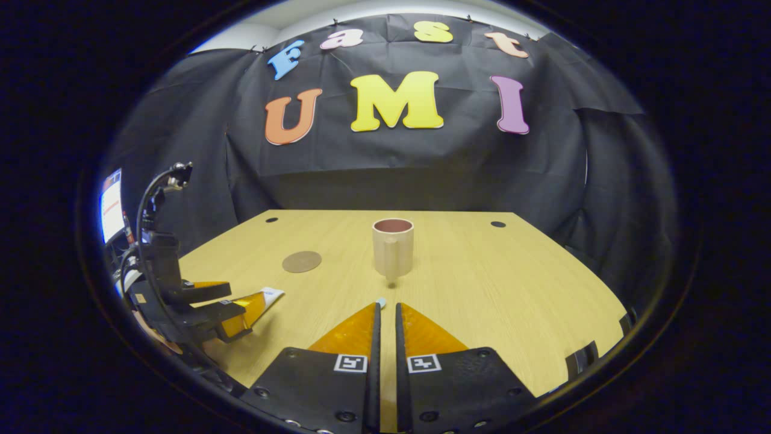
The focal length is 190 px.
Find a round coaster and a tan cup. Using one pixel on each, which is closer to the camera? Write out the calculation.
Round coaster: pixel (301, 261), depth: about 37.5 cm
Tan cup: pixel (397, 232), depth: about 29.0 cm
Comparison: 29.0 < 37.5
Answer: tan cup
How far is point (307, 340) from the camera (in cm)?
18.7
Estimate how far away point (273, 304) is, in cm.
24.3
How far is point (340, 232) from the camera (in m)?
0.52
